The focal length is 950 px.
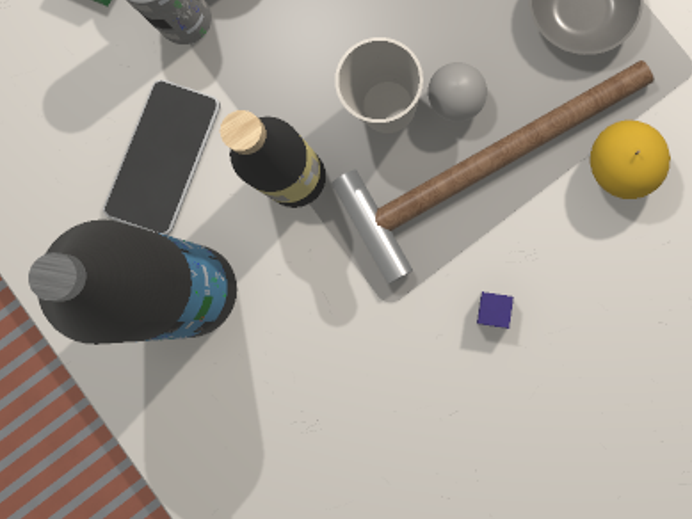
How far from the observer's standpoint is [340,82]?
83.3cm

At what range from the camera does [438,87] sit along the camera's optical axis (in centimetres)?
87.1

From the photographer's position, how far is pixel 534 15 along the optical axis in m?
0.886

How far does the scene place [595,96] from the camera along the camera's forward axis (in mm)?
878

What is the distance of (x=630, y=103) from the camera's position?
89.8 cm

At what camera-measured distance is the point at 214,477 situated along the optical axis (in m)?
0.925

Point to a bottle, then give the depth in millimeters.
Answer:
(273, 159), 759 millimeters

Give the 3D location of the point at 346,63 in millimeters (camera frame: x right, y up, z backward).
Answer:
(0, 173, -833)

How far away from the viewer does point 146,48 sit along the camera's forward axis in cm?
95.9

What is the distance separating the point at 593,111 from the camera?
881 millimetres
